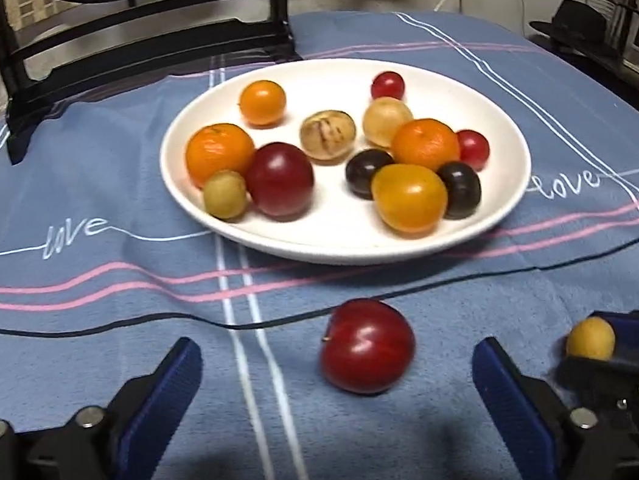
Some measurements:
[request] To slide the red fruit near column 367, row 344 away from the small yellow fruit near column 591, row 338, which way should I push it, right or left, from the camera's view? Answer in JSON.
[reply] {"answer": "left"}
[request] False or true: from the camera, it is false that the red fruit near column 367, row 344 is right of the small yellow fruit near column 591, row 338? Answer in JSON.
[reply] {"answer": "true"}
